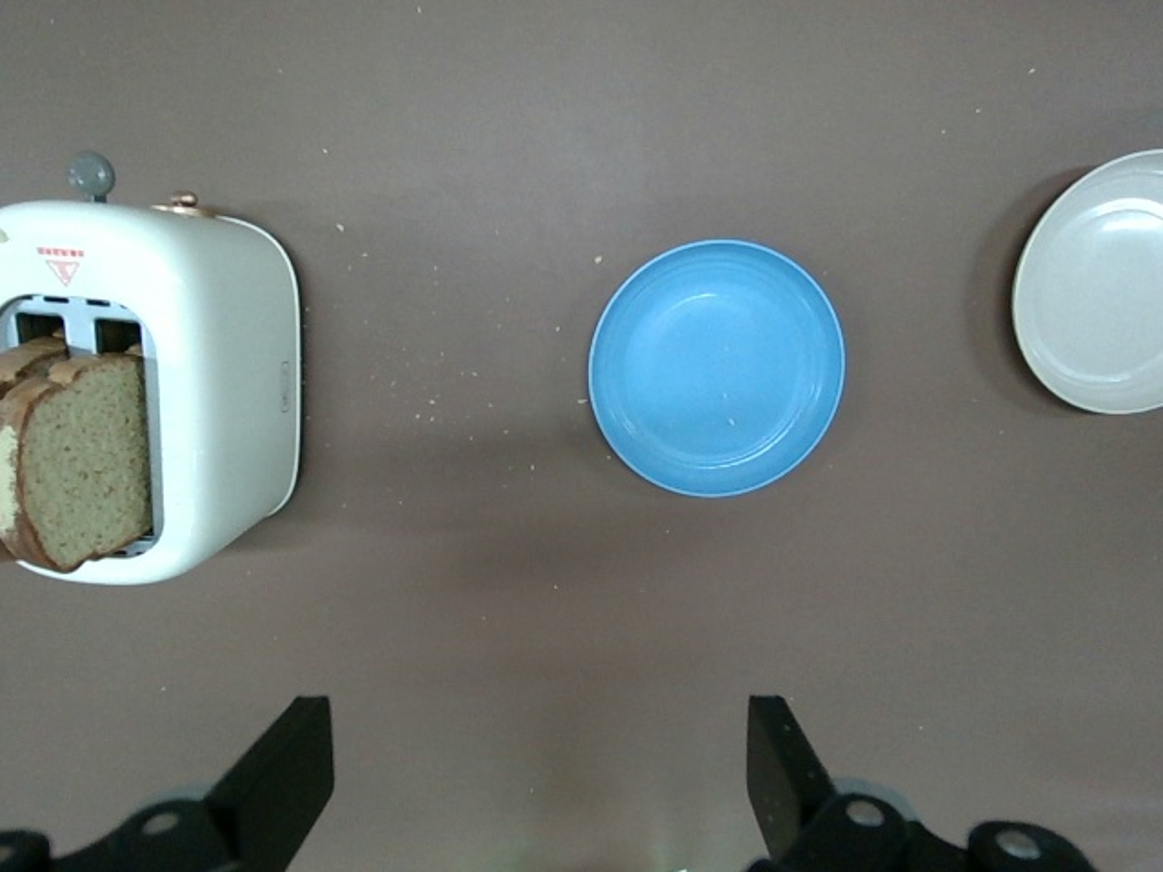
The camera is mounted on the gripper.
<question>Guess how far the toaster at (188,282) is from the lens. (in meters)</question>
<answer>0.390 meters</answer>
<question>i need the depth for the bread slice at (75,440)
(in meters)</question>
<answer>0.361 meters</answer>
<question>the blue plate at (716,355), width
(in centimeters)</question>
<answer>19.9 centimeters</answer>
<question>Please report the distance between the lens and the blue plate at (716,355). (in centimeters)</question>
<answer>55.7 centimeters</answer>
